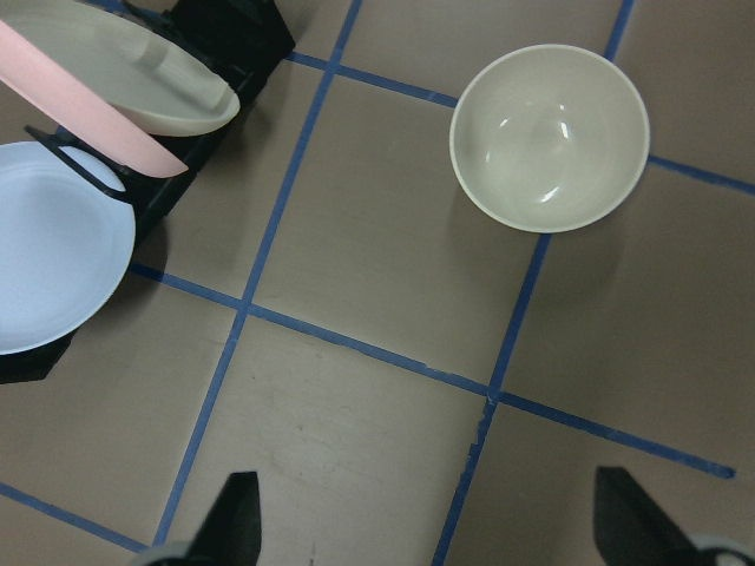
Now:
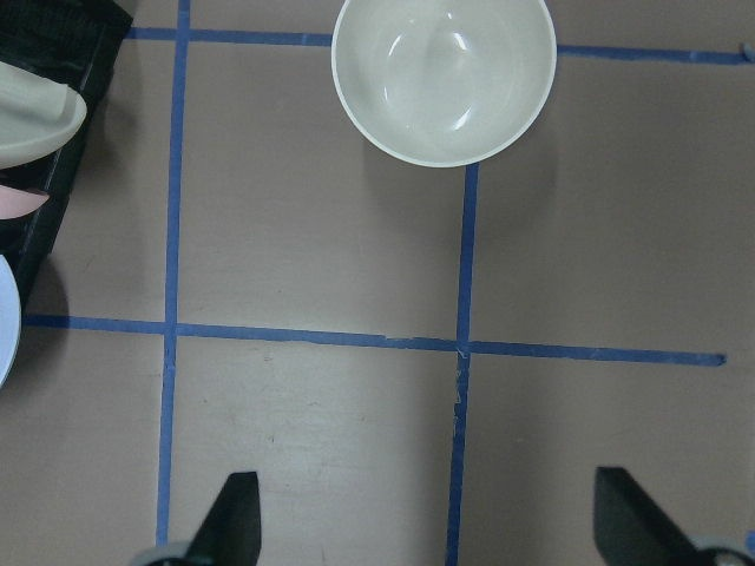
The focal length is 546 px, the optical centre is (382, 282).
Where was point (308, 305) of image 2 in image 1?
[367, 319]
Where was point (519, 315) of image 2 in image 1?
[552, 381]
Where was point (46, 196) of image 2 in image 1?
[186, 167]
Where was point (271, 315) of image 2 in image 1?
[333, 318]
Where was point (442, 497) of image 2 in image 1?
[438, 529]
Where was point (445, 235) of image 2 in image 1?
[504, 291]
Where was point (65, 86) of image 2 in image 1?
[226, 84]
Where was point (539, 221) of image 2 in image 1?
[592, 301]
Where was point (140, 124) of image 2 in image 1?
[274, 131]
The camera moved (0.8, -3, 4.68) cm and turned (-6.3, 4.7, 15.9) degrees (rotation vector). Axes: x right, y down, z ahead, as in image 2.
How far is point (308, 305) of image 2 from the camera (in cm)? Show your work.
Match in image 1: (367, 319)
Lens distortion: small
Corrected for the turn = (367, 319) rotated by (6.3, -4.7, -15.9) degrees = (325, 269)
Parallax in y = 269 − 305 = -36 px
Pixels from centre = 269 − 282 = -13 px
Depth = (focal length × move down − pixels from centre × move ahead) / parallax = (546 × (-3) − (-13) × 4.68) / (-36) = (-1638 − (-60.84)) / (-36) = -1577.16 / (-36) = 43.8 cm
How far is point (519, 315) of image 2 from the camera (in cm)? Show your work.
Match in image 1: (552, 381)
Lens distortion: small
Corrected for the turn = (552, 381) rotated by (6.3, -4.7, -15.9) degrees = (515, 277)
Parallax in y = 277 − 315 = -38 px
Pixels from centre = 277 − 282 = -5 px
Depth = (focal length × move down − pixels from centre × move ahead) / parallax = (546 × (-3) − (-5) × 4.68) / (-38) = (-1638 − (-23.4)) / (-38) = -1614.6 / (-38) = 42.5 cm
